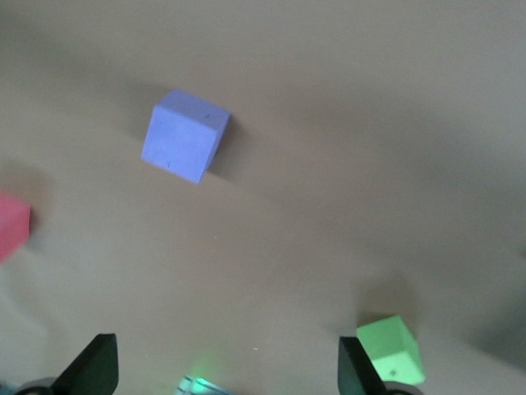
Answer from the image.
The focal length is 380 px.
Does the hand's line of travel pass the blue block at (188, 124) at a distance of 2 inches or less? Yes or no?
no

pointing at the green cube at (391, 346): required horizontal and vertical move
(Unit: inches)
7.1 to the right, then 5.7 down

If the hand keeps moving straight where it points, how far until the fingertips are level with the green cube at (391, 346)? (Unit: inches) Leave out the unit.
11.1

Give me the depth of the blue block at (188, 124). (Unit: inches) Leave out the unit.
13.5

